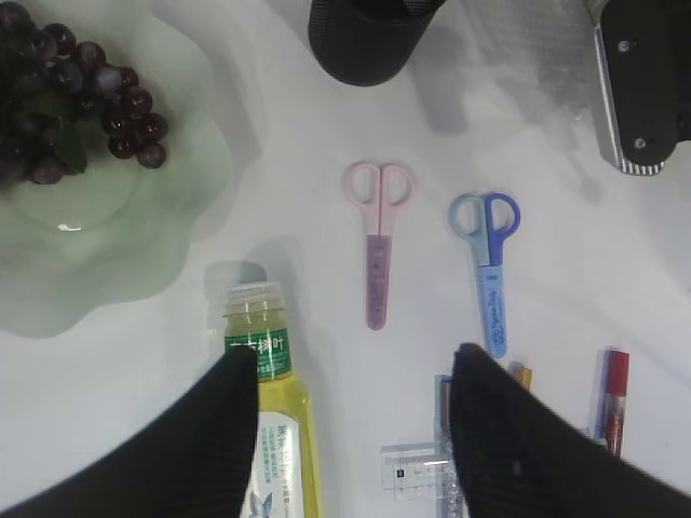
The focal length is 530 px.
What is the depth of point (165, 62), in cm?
34.0
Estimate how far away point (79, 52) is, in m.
0.33
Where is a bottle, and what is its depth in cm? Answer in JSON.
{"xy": [284, 482], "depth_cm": 31.0}
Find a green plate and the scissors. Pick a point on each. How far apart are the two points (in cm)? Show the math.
Green plate: at (99, 237), depth ≈ 36.2 cm
Scissors: at (486, 237), depth ≈ 40.0 cm
Difference in the image plane ≈ 27.2 cm
Depth difference = 40.0 - 36.2 = 3.8 cm
Total distance = sqrt(difference in the image plane^2 + depth difference^2) = sqrt(27.2^2 + 3.8^2) = 27.5 cm
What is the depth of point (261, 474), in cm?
30.9
